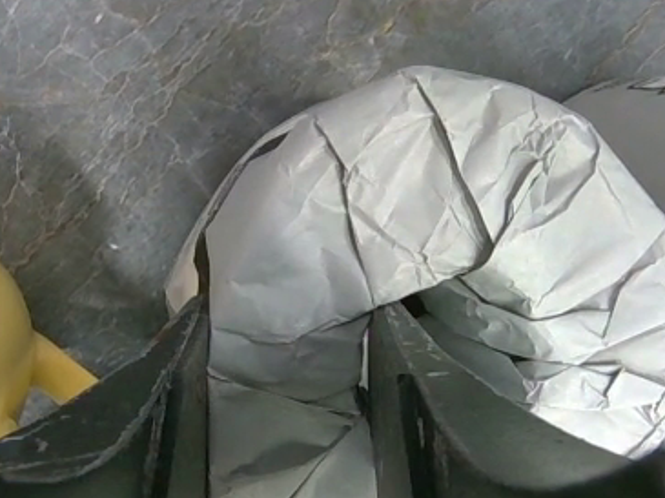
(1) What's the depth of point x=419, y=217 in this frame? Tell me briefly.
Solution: From where the picture was taken, point x=419, y=217 is about 12.9 centimeters away.
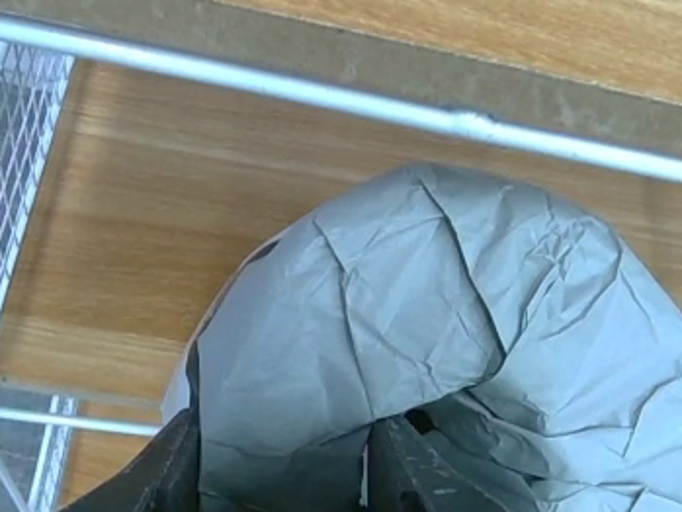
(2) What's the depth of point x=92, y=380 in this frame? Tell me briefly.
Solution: From where the picture was taken, point x=92, y=380 is about 23.2 centimeters away.
